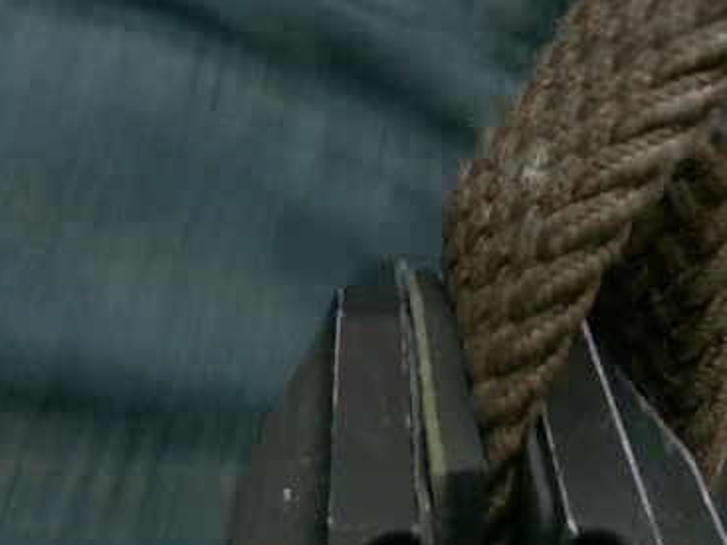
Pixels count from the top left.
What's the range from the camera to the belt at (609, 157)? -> 6.3 centimetres
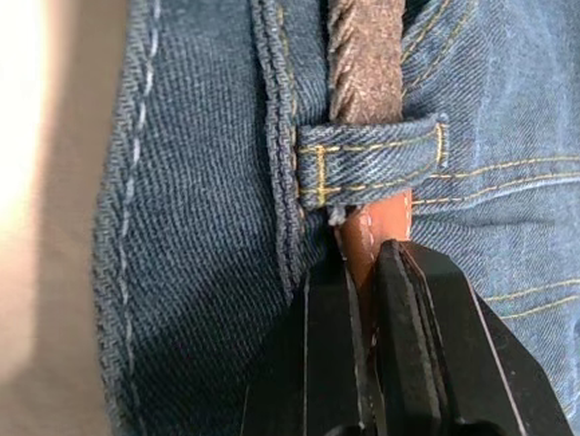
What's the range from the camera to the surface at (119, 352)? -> 7.7 centimetres
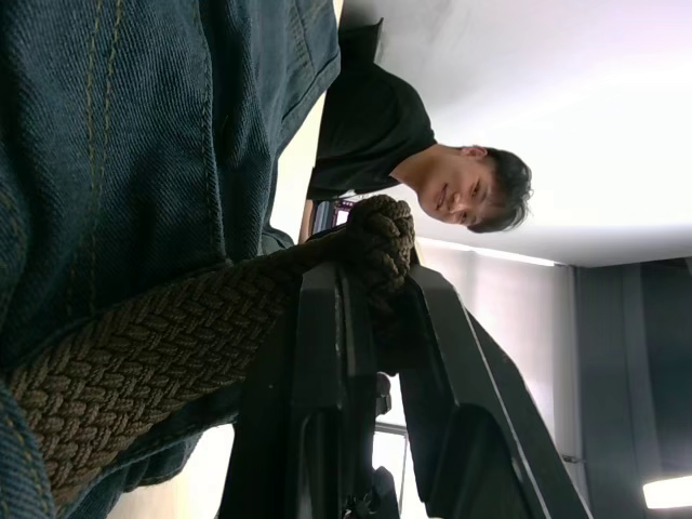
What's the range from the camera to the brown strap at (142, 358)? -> 9.9 centimetres
